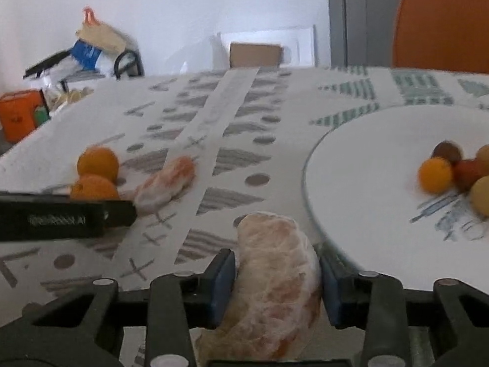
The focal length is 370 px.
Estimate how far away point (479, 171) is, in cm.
23.1
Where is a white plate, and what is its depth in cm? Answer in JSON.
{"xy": [366, 200], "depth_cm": 23.5}
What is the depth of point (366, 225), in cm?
21.7
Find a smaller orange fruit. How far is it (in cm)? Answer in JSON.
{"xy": [435, 175], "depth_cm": 23.5}
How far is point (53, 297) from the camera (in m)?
0.196
